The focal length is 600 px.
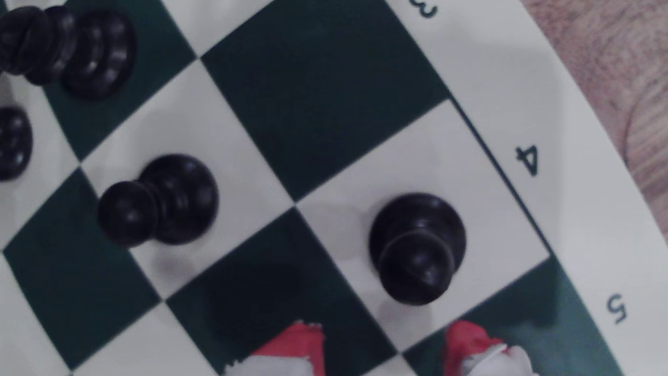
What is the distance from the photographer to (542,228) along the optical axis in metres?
0.109

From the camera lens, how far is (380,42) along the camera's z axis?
0.110m

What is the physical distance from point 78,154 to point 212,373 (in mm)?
57

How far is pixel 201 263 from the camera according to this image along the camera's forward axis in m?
0.119

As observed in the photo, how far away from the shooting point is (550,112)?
0.350 feet

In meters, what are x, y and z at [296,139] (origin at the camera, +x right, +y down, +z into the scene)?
(-0.007, -0.009, 0.114)

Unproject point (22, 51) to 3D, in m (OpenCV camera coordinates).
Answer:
(-0.054, -0.024, 0.083)

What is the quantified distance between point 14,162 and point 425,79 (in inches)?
3.71

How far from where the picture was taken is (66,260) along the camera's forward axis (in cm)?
12.4

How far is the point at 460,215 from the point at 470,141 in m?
0.014

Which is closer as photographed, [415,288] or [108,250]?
[415,288]

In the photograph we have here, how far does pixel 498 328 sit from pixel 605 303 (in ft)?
0.075

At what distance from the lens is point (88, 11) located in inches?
4.63

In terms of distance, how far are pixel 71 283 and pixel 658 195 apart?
0.130 m

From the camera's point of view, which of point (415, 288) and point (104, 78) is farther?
point (104, 78)

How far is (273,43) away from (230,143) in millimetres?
21

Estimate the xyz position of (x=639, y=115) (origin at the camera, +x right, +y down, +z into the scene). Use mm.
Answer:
(60, -15, 104)

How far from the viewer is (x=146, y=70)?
0.117 m

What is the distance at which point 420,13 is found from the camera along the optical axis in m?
0.109

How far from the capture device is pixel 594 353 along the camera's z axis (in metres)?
0.109
